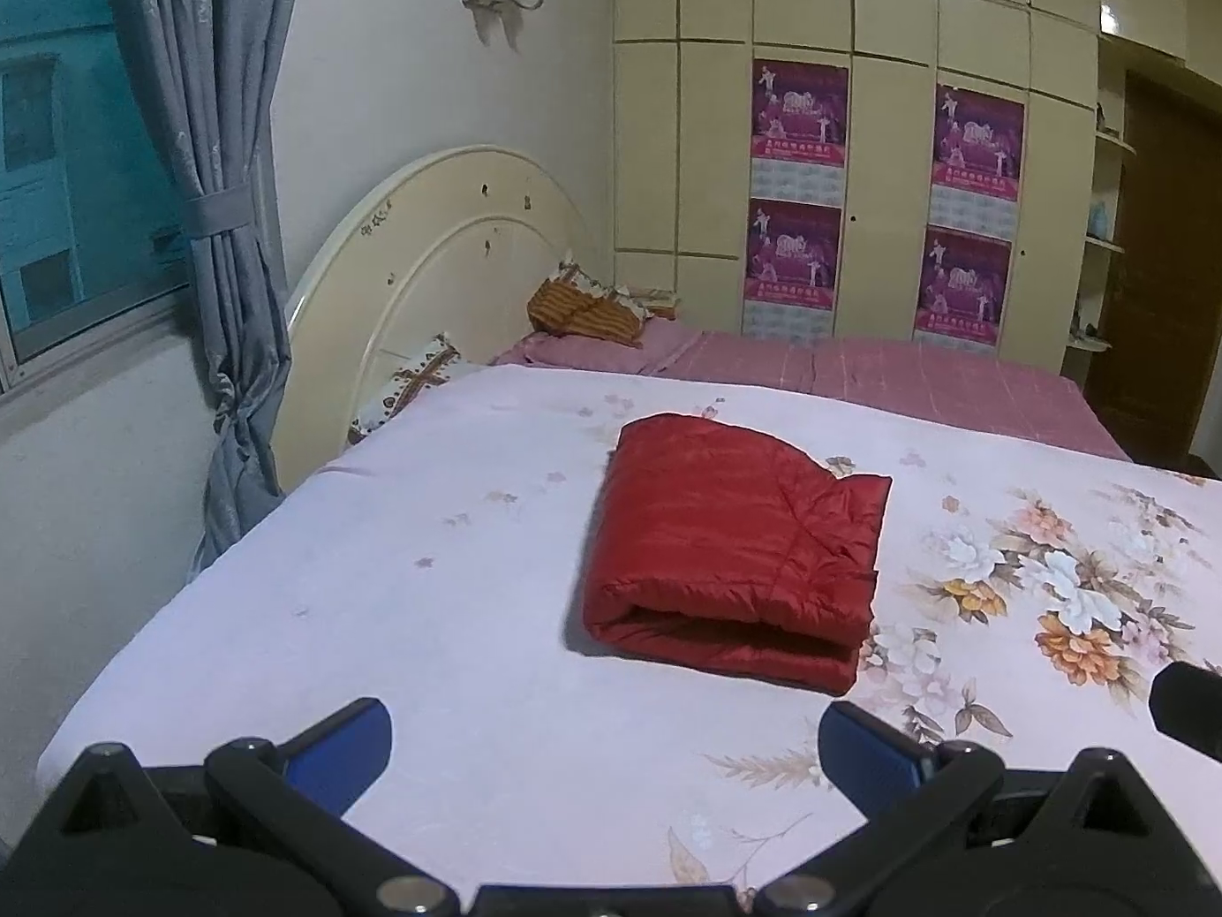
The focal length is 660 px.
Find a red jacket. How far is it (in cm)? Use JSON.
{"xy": [735, 548], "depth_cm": 49.1}
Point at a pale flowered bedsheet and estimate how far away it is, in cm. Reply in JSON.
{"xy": [1066, 570], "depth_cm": 58.5}
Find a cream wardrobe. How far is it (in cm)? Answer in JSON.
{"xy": [889, 128], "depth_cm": 202.5}
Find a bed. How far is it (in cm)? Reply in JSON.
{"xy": [465, 587], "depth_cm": 55.4}
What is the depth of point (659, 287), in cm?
267.7
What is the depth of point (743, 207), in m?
2.39
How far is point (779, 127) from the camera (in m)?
2.16
